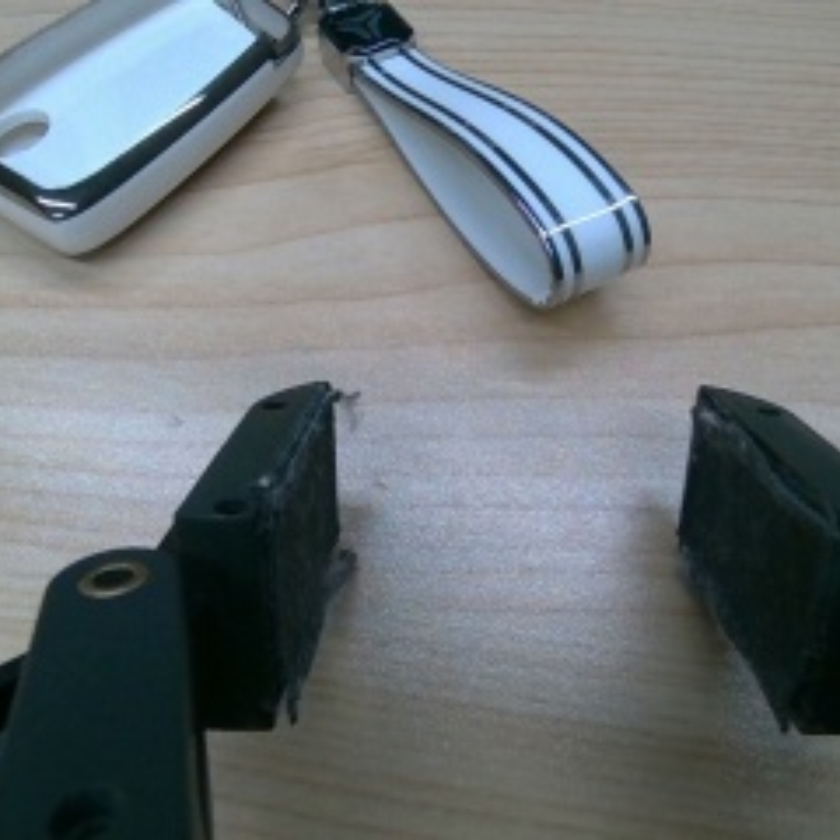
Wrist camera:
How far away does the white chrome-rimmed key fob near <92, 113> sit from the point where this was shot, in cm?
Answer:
13.2 cm
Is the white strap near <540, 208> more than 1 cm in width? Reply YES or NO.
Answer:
YES
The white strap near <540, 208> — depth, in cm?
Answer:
11.4 cm
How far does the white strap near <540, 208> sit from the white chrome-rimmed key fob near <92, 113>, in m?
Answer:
0.081 m
